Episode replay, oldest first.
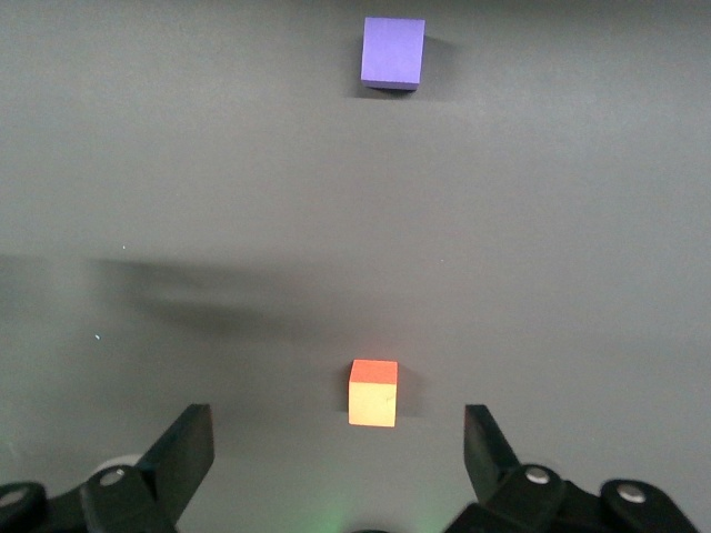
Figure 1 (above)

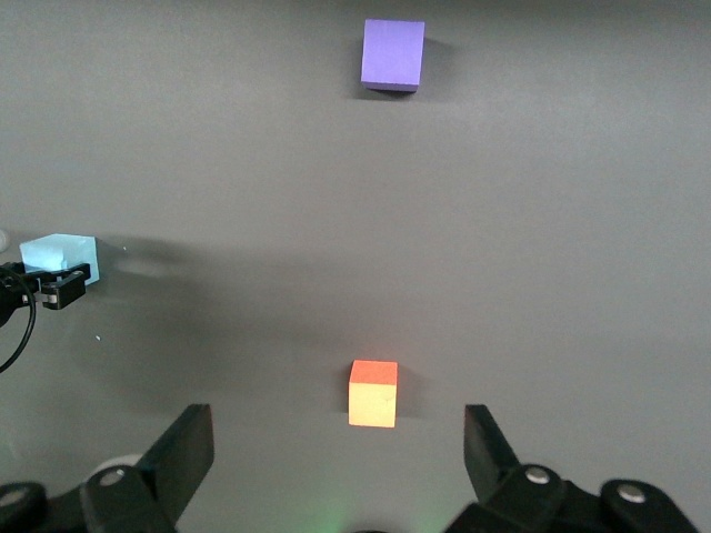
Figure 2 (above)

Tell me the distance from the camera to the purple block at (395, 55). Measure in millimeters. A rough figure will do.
434 mm

